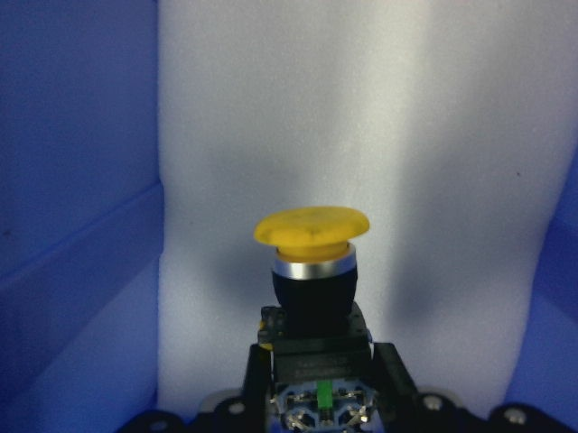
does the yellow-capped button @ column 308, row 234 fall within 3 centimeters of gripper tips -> no
